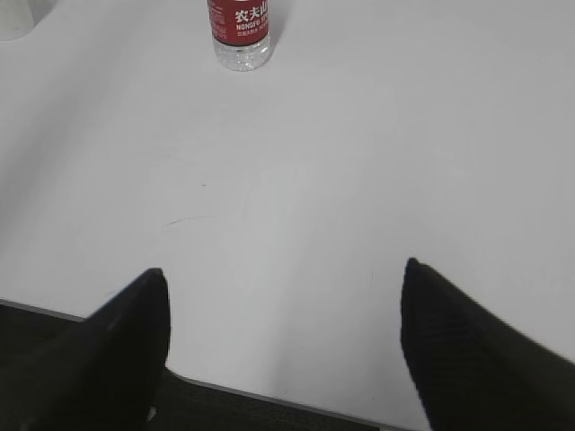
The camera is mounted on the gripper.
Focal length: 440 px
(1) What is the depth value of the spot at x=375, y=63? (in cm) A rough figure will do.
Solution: 50
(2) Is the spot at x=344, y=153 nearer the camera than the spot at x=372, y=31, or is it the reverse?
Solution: spot at x=344, y=153
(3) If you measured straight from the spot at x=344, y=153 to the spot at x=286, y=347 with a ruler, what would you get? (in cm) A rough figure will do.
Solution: 19
